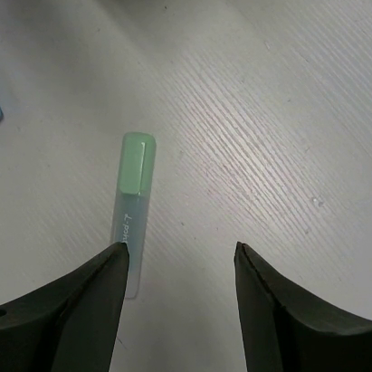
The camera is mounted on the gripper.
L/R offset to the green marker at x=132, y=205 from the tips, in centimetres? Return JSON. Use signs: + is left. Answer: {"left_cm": 3.8}
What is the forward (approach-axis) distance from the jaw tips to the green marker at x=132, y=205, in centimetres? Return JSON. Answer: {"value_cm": 7.9}
